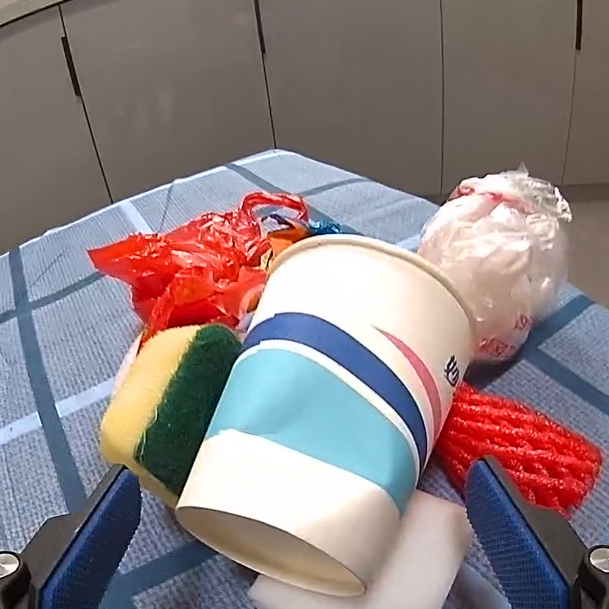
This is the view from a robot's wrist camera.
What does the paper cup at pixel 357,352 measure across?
5.4 centimetres

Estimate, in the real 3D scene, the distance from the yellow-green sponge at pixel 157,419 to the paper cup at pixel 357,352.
5.5 centimetres

